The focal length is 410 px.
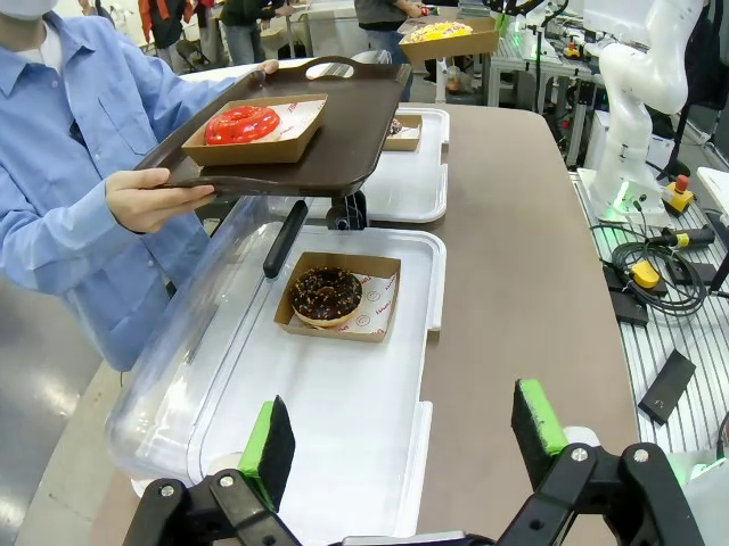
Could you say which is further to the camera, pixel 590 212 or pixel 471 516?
pixel 590 212

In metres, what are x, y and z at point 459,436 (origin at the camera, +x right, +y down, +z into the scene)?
(0.115, 0.172, 0.430)

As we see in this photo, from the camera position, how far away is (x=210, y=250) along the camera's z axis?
0.620m

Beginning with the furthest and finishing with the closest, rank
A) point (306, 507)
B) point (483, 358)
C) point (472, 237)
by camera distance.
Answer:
1. point (472, 237)
2. point (483, 358)
3. point (306, 507)

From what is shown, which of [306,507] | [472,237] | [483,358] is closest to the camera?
[306,507]

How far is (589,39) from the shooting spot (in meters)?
2.191

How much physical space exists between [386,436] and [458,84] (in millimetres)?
2805

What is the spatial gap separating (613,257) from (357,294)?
603 mm

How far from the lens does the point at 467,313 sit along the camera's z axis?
568mm

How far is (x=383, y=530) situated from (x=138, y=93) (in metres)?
0.671

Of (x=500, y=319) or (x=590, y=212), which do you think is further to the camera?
(x=590, y=212)

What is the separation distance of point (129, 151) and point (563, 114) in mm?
3173

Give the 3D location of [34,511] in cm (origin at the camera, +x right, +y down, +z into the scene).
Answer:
(-120.5, 86.2, 102.8)

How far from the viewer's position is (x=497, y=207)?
746 mm

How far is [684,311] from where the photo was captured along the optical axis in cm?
64.9

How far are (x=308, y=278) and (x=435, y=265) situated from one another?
0.592 ft

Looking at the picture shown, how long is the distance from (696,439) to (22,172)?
3.540 ft

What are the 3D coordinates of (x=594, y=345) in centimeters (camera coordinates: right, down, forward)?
(33.5, 8.9, 51.2)

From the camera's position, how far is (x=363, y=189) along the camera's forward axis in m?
0.764

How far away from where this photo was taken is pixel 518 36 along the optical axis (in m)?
2.604

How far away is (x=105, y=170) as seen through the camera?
0.487 metres

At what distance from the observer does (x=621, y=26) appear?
184.2cm

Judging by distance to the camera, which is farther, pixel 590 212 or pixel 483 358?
pixel 590 212
